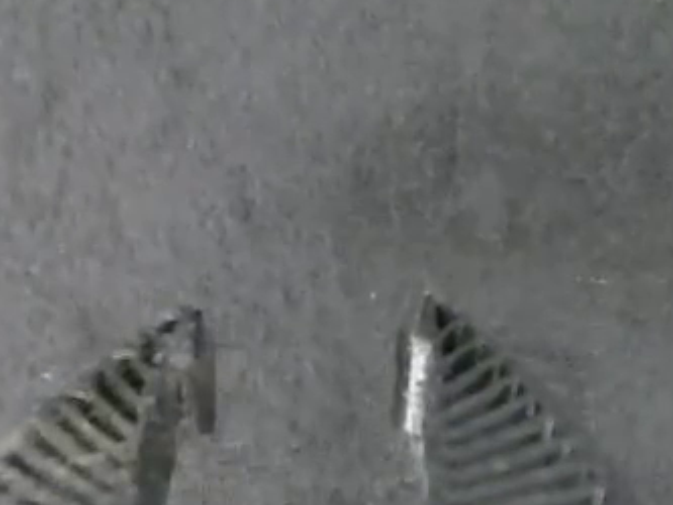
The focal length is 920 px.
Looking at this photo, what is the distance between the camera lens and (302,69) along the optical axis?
14.4 centimetres

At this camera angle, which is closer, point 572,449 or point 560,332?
point 572,449

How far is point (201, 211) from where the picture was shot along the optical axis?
0.486 feet

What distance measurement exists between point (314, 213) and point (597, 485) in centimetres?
6.8

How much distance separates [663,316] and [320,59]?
71 millimetres

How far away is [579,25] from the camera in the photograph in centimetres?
14.4

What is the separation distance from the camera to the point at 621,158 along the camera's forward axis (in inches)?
5.89

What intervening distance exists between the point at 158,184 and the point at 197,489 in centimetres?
5.4

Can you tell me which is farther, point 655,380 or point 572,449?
point 655,380

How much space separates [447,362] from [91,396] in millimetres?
43

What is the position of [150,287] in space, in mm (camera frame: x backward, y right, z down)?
(-151, -31, 6)

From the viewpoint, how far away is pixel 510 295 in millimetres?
154

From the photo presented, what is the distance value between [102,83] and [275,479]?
74mm

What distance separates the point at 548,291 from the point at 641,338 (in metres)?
0.02

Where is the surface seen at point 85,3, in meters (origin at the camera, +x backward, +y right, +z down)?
(-0.139, -0.039, -0.039)

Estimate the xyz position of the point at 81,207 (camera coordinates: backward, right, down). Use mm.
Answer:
(-147, -42, -7)

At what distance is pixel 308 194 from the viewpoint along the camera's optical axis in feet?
0.49

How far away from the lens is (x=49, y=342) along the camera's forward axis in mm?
153

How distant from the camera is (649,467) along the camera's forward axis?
16.4cm

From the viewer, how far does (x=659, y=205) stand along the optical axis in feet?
0.50
